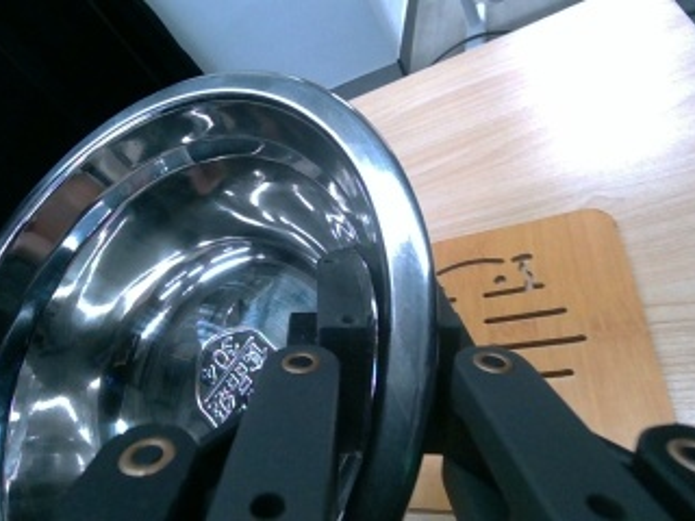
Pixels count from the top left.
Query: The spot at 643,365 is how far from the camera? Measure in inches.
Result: Depth: 7.3in.
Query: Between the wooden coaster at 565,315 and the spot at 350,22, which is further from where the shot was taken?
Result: The spot at 350,22, I'd say.
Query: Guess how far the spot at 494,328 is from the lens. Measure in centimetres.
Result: It's roughly 22.2cm from the lens.
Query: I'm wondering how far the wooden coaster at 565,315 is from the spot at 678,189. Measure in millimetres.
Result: 84mm
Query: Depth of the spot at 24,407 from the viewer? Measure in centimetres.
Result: The camera is 14.9cm from the spot at 24,407.
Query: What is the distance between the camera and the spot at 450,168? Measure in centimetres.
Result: That's 31.6cm.
